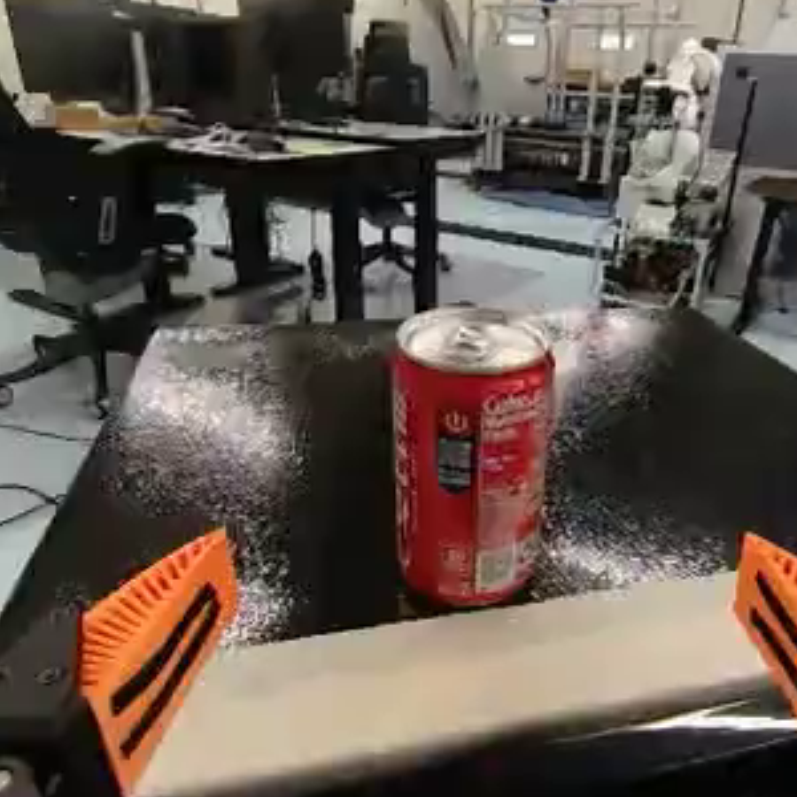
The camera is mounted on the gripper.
length estimate for the red metal drink can at (476, 460) - 4.6 inches.
measured depth of the red metal drink can at (476, 460) - 8.8 inches.
required jaw opening for the red metal drink can at (476, 460) - 2.2 inches.
